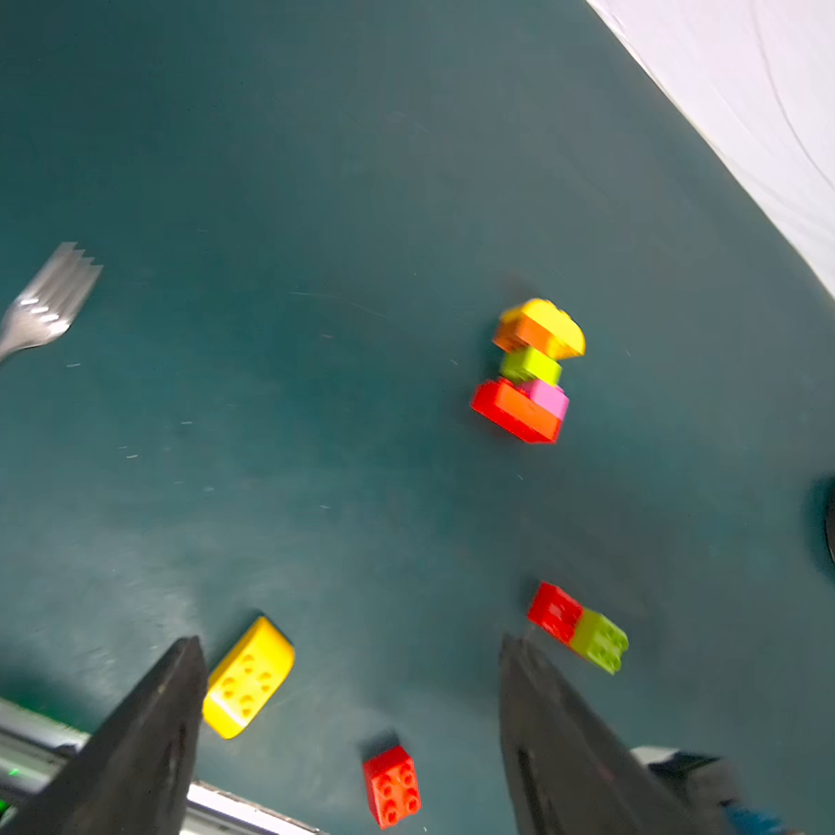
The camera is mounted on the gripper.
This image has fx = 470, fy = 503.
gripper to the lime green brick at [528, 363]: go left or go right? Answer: right
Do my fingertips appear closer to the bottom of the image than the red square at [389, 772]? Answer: no
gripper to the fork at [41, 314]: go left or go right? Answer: left
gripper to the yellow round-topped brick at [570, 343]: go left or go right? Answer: right
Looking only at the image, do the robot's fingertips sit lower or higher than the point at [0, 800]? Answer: higher
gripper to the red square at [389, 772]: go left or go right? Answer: right
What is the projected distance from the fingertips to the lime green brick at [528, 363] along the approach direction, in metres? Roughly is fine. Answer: 0.27
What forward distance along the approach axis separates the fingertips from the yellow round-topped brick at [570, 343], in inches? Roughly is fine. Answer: 11
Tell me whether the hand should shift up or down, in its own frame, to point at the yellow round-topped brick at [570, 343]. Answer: down
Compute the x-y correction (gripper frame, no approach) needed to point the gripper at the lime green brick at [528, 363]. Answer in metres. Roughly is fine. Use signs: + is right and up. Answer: [0.13, -0.05]
